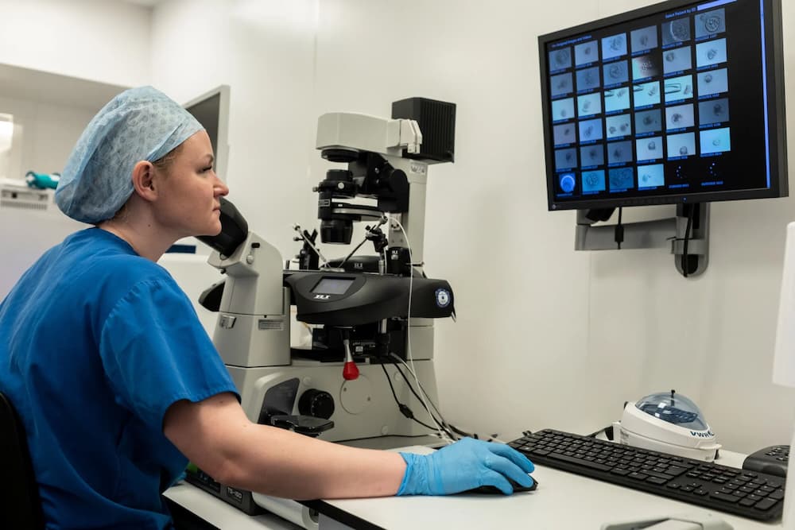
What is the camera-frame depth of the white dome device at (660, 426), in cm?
122.3
